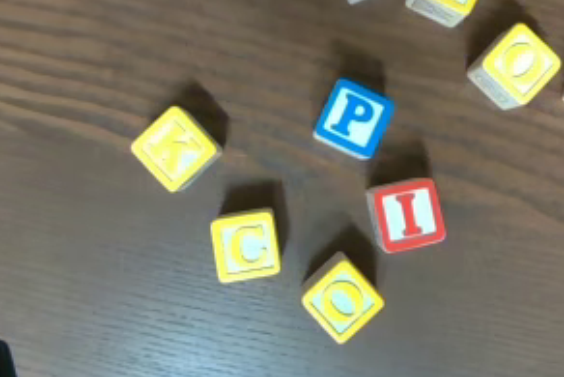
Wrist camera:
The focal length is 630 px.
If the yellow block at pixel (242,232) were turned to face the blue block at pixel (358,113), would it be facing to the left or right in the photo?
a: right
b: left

a

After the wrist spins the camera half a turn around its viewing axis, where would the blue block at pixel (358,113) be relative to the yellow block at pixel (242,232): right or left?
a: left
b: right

a

